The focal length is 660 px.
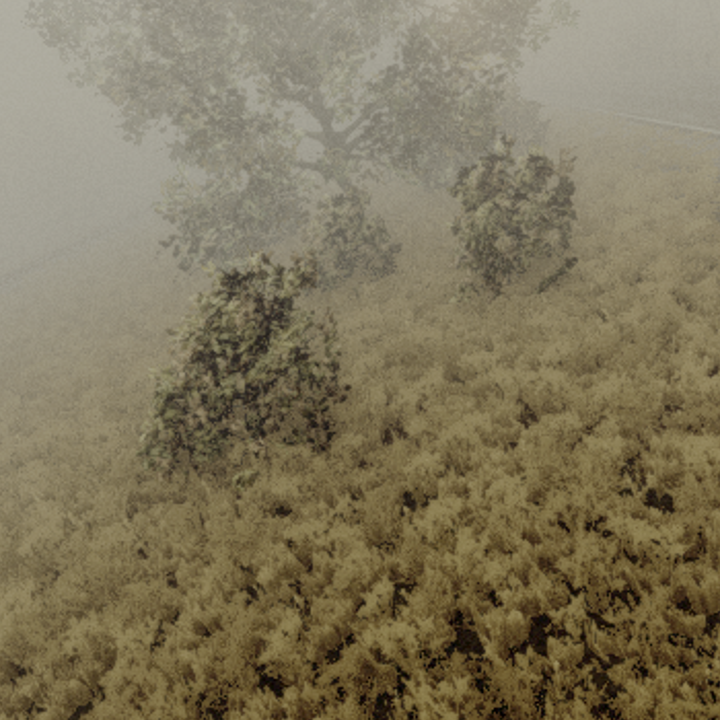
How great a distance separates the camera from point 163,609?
822 centimetres

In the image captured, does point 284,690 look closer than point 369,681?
No

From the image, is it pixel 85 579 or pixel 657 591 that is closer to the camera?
pixel 657 591

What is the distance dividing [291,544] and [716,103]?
25.5 m

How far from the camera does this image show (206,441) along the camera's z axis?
34.0 feet

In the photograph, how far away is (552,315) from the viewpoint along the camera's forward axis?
11967 millimetres

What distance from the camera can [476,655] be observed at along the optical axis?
6425 millimetres

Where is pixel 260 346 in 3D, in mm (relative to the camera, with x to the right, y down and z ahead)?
(-1434, -245, 9639)

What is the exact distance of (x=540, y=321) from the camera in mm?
11848

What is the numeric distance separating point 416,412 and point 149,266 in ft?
73.4

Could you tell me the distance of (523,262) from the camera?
42.2 feet

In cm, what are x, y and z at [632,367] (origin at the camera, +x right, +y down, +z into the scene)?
(391, 6, 938)

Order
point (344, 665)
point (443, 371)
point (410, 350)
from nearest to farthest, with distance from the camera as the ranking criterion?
point (344, 665), point (443, 371), point (410, 350)

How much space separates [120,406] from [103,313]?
11304mm

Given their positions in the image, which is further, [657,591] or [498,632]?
[498,632]

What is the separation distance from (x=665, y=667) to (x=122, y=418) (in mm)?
11345

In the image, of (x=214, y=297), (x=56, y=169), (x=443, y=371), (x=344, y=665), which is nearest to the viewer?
(x=344, y=665)

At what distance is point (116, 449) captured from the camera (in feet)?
42.9

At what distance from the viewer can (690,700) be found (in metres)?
5.23

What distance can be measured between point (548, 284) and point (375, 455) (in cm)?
579

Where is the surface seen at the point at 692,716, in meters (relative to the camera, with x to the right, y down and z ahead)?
(2.23, 2.34, 4.66)
